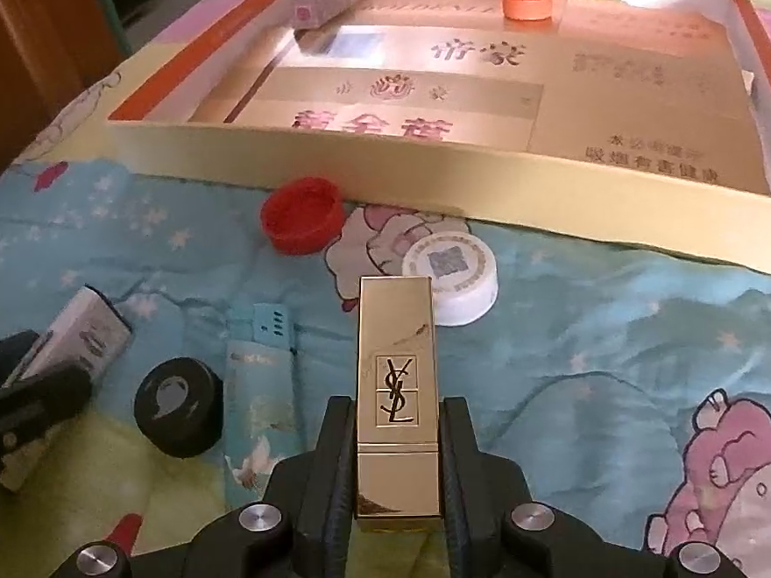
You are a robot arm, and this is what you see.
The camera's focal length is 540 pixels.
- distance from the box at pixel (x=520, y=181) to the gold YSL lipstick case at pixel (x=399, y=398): 3 in
